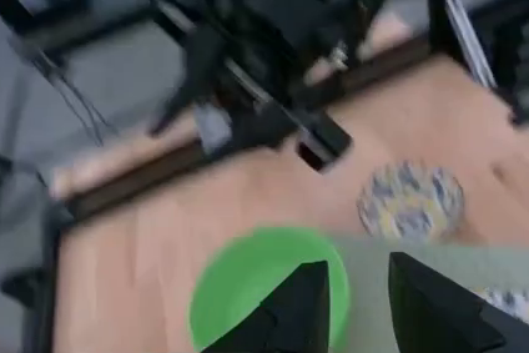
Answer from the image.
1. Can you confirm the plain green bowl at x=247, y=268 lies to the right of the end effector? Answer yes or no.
No
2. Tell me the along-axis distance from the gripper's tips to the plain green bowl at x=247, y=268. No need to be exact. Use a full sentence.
Along the gripper's pointing direction, the plain green bowl at x=247, y=268 lies ahead of the fingertips by 19 centimetres.
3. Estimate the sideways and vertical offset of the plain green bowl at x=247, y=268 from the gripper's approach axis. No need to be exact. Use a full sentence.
The alignment correction needed for the plain green bowl at x=247, y=268 in the gripper frame is 7 centimetres left and 11 centimetres down.
